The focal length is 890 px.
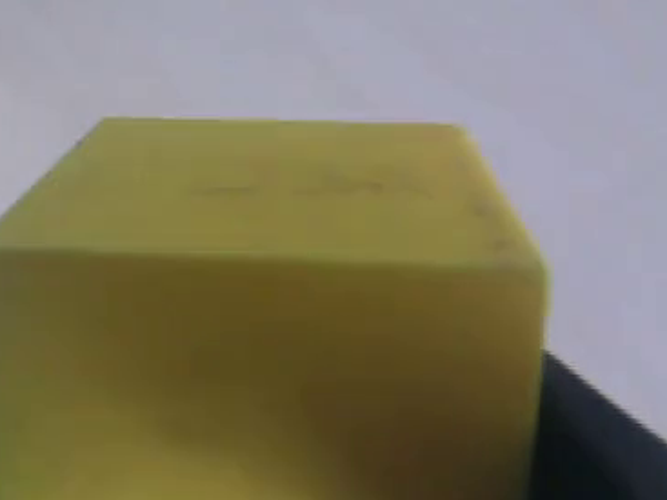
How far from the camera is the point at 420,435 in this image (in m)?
0.089

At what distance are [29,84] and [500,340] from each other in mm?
228

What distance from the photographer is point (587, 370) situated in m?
0.313

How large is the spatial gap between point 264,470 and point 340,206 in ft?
0.094

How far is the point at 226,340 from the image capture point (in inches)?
3.31

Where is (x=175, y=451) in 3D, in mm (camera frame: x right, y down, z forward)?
(-15, 20, 89)

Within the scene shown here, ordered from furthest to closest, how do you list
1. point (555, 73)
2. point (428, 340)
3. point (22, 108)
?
point (555, 73) → point (22, 108) → point (428, 340)

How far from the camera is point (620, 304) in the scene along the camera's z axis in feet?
1.025

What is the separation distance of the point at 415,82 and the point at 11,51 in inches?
5.14

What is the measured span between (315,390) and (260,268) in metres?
0.013

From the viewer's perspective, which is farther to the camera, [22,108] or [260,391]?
[22,108]

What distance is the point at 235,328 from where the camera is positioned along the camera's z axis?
0.275ft

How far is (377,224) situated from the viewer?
0.093 m

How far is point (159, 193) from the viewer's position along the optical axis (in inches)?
3.90

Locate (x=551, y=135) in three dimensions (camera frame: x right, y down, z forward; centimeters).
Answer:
(7.2, -3.8, 30.2)

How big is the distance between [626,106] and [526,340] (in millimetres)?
240

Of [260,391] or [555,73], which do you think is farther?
[555,73]

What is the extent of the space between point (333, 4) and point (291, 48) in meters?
0.020

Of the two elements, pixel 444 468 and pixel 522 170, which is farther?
pixel 522 170

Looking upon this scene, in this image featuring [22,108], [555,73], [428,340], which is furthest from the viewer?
[555,73]

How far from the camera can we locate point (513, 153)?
11.87 inches

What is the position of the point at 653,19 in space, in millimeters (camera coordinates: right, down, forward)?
(105, -76, 303)

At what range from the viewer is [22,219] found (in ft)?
0.289
